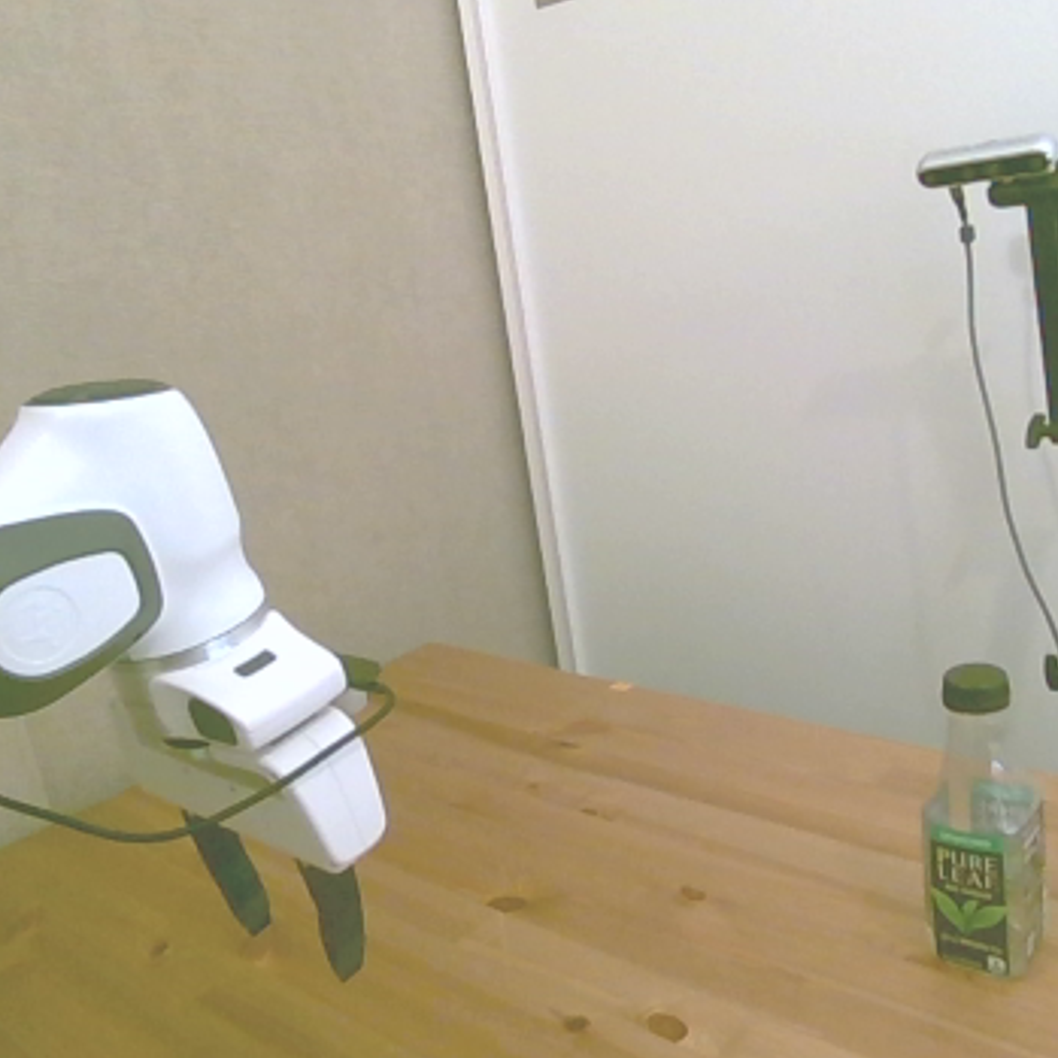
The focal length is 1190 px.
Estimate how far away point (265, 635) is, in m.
0.620
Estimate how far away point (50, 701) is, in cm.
53.1
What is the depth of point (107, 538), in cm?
53.6
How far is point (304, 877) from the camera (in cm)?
64.3
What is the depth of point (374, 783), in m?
0.609
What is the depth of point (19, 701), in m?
0.520
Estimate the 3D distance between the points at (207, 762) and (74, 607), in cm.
15.9
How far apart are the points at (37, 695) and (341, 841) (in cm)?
16.1
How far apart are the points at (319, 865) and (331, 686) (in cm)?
10.3
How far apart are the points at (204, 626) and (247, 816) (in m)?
0.117
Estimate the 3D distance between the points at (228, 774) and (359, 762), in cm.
8.5
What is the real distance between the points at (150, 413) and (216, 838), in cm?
27.2
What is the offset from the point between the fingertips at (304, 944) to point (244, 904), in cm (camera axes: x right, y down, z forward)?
-4.0, -1.9, 1.2
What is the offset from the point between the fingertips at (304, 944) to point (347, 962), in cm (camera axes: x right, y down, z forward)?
3.3, -0.3, -3.7
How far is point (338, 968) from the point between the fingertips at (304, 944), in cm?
5.1
